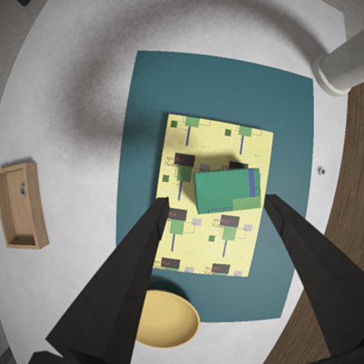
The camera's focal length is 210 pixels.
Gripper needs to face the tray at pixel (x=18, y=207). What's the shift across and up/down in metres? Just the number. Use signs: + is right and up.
-0.365, -0.081
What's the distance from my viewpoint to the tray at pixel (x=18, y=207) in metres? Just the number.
0.302
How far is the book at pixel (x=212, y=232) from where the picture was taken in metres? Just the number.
0.297
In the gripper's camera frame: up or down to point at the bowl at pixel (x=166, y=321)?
down
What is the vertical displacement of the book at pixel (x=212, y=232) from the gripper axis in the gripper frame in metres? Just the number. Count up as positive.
-0.101
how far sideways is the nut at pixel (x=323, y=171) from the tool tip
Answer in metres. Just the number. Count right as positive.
+0.209
